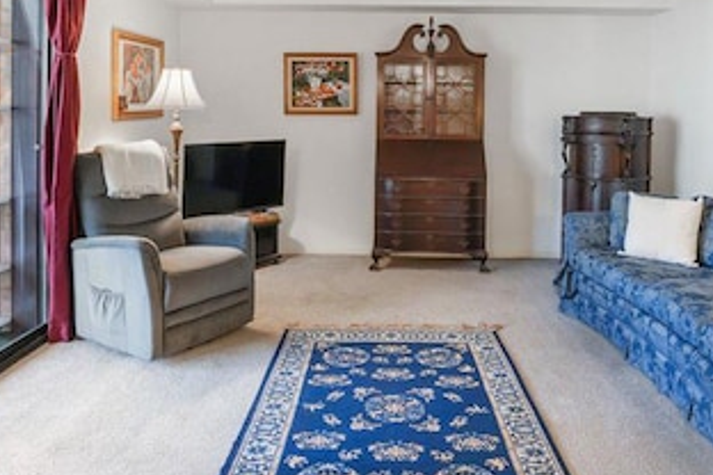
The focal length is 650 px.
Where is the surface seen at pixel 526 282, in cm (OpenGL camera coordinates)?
(135, -32, -515)

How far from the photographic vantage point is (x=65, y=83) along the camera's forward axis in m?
3.69

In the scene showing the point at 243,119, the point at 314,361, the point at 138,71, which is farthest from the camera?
the point at 243,119

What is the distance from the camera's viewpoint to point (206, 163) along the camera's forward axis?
16.8ft

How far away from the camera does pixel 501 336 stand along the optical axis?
13.1 ft

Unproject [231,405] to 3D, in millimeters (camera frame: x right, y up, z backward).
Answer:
(-564, -742, -3155)

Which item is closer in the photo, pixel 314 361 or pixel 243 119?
pixel 314 361

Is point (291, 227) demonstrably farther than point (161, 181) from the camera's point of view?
Yes

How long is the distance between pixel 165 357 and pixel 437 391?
4.87 feet

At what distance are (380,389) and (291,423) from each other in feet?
1.70

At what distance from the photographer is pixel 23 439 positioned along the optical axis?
2.89m

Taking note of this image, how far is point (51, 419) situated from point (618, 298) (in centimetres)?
285

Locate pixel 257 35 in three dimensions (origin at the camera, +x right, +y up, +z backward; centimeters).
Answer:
(-90, 185, -569)

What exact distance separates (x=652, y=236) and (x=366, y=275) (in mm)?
2287

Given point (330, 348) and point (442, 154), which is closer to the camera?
point (330, 348)

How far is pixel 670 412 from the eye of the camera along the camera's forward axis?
304 cm

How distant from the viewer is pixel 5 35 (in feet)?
11.9

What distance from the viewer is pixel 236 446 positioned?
2.79 metres

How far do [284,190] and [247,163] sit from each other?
0.56 meters

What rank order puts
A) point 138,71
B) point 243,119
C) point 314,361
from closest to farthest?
1. point 314,361
2. point 138,71
3. point 243,119

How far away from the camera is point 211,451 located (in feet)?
9.08

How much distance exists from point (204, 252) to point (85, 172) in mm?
841

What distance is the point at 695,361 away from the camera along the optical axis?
2.80 metres
